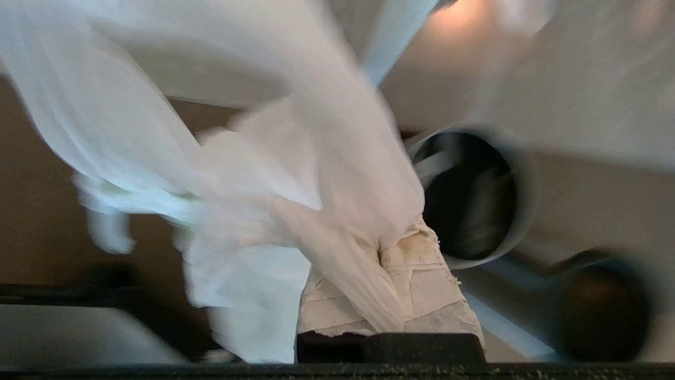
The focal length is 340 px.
Next: pixel (103,349) or pixel (553,40), which is closer to the camera? Tell me briefly.
For pixel (103,349) versus pixel (553,40), closer to the camera is pixel (103,349).
Compared with pixel (446,157), is pixel (36,149) closer to the camera?
No
I'd like to know the distance between pixel (92,227) and pixel (36,149). Give it in meters. Tell me briefly.
The Euclidean distance from pixel (92,227) to pixel (36,149) measures 0.19 meters.
How far away from the viewer does pixel (450,86) sit in meters? Tell me briefly.
From the viewpoint of this photo, pixel (450,86) is 0.79 meters away.
How far is pixel (553,40) from pixel (51,238) in meters? Tell me briefly.
The estimated distance from pixel (51,238) to pixel (553,40) is 1.21 meters.
